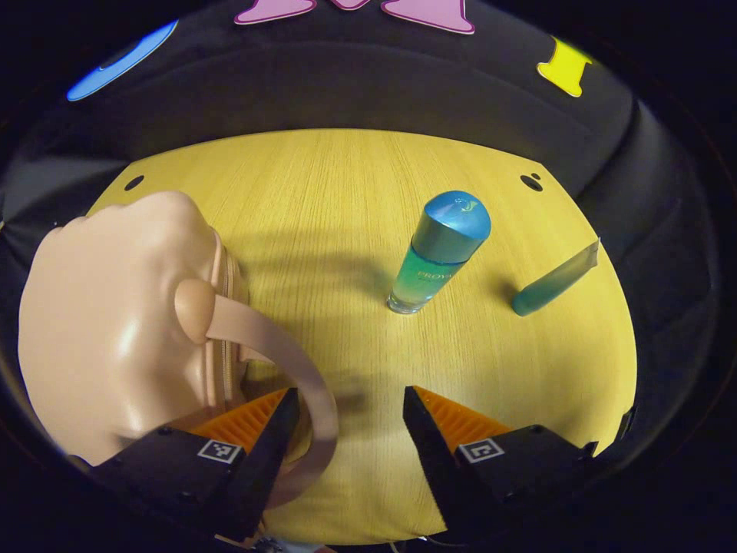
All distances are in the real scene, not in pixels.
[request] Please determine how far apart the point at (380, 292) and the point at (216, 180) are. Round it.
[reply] 13 inches
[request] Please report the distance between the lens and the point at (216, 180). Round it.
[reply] 12 inches
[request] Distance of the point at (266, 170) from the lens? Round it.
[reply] 13 inches
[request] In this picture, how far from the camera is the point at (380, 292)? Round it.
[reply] 10 inches
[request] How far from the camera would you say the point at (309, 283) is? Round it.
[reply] 9 inches
